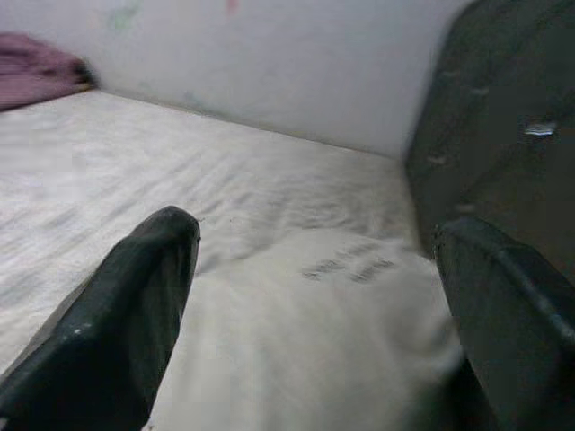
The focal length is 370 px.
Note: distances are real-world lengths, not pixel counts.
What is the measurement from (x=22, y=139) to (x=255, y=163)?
61.4 cm

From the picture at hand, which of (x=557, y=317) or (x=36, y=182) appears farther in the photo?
(x=36, y=182)

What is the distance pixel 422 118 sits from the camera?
3.508 feet

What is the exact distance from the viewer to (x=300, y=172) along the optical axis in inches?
40.53

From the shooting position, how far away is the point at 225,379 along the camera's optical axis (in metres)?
0.301

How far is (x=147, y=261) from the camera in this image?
0.070m

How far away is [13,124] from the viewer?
1035 mm

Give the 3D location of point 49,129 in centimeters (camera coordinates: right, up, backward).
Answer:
(-67.5, 23.5, -103.7)

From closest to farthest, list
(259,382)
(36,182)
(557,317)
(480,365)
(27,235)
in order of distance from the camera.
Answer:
1. (557,317)
2. (480,365)
3. (259,382)
4. (27,235)
5. (36,182)

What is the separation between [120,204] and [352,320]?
1.917 ft

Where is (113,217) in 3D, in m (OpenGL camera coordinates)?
(-0.343, -0.011, -0.720)

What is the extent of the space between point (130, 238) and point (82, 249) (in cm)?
63.9

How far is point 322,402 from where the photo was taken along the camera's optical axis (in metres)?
0.297

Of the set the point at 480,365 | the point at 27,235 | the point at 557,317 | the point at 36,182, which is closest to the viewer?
the point at 557,317

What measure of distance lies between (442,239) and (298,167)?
97.3cm

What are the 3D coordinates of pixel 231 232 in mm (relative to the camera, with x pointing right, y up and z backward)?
(-113, -41, -740)

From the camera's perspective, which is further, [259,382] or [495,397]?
[259,382]

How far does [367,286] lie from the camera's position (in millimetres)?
424

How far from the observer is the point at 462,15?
893 millimetres

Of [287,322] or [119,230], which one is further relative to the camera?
[119,230]

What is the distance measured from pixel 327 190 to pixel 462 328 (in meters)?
0.877

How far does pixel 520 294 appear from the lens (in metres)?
0.067

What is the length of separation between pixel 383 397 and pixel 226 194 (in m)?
0.629
